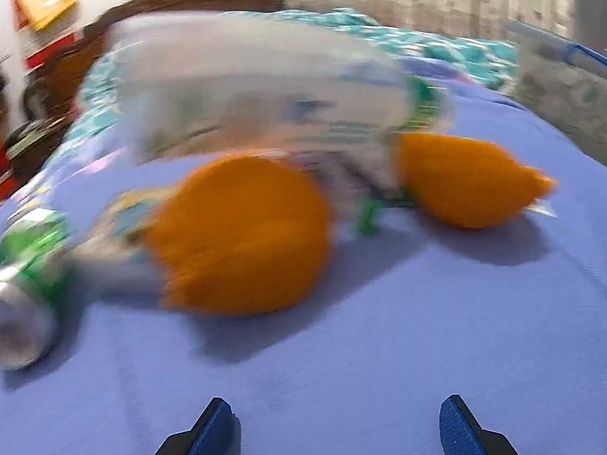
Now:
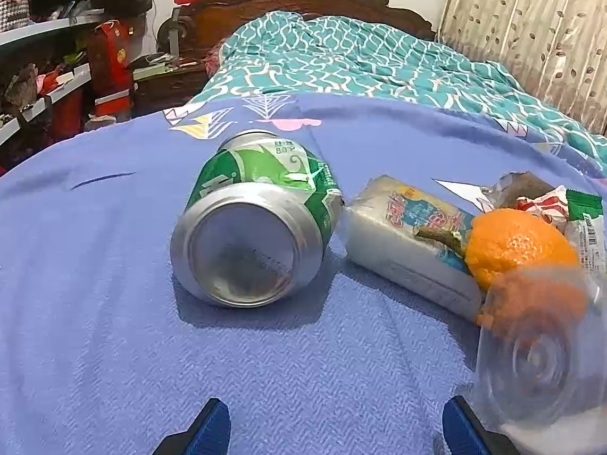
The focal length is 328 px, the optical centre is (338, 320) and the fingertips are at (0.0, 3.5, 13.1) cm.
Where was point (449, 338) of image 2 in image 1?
[177, 331]
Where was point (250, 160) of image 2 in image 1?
[10, 242]
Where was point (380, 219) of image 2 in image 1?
[94, 247]
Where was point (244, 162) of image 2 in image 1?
[4, 248]
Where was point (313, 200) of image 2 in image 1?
[32, 263]
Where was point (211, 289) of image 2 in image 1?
[5, 360]
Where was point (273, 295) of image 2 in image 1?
[32, 350]
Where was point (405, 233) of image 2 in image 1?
[115, 248]
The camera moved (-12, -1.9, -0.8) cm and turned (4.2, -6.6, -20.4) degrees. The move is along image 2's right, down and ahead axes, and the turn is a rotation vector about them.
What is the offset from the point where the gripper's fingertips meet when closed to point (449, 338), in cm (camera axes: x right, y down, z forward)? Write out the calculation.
Match in image 1: (177, 331)
Lens distortion: too large to triangulate
Depth by eye ≈ 16.3 cm
Right of the camera ≈ 5.7 cm
Down from the camera ≈ 0.9 cm
Offset = (right, down, depth) - fingertips = (5.7, 0.9, 16.3) - (0.0, 3.5, 13.1) = (5.7, -2.6, 3.2) cm
Would closing now pinch that exact spot? no
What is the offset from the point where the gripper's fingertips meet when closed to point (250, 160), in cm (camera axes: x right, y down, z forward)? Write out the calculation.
Match in image 1: (10, 242)
Lens distortion: too large to triangulate
Depth by eye ≈ 15.5 cm
Right of the camera ≈ -4.7 cm
Down from the camera ≈ -8.6 cm
Offset = (right, down, depth) - fingertips = (-4.7, -8.6, 15.5) - (0.0, 3.5, 13.1) = (-4.7, -12.1, 2.4) cm
Would closing now pinch that exact spot? no
